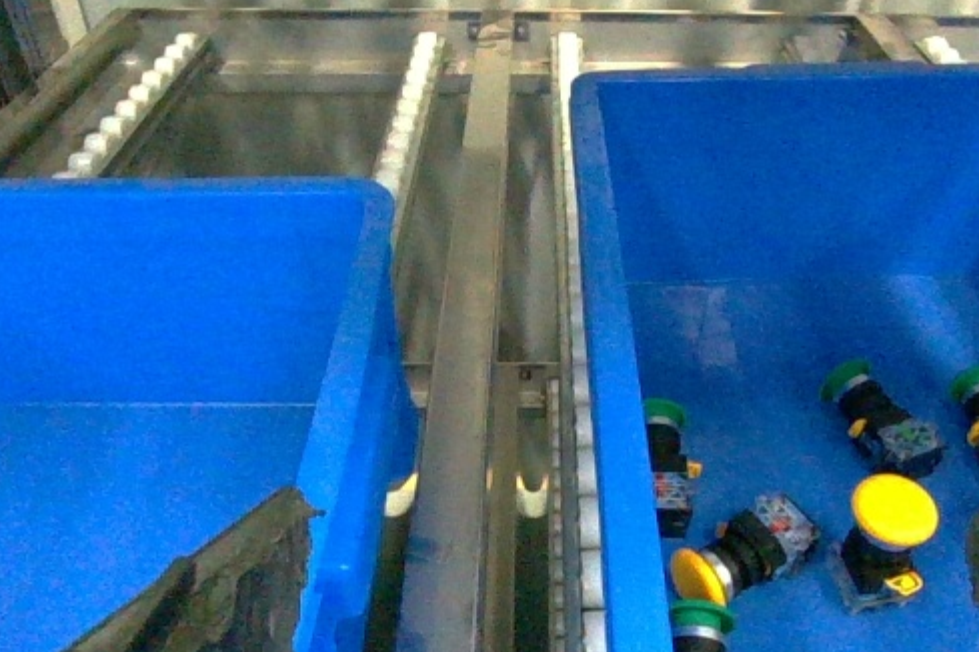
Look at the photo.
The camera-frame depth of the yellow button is 15.0 inches.
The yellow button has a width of 1.5 inches.
